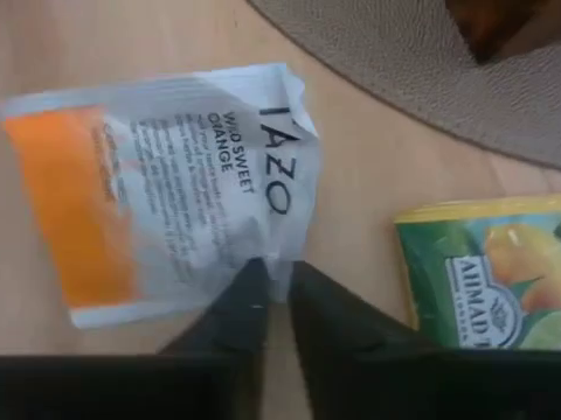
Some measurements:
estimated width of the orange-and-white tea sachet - 7.3 centimetres
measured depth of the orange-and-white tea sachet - 9.6 centimetres
